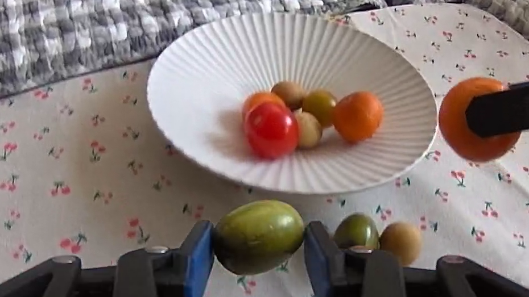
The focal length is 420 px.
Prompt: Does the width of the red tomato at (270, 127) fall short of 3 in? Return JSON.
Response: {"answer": true}

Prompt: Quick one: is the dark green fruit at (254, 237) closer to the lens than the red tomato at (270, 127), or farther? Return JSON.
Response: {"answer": "closer"}

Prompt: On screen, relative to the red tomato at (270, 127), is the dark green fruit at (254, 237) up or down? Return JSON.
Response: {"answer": "down"}

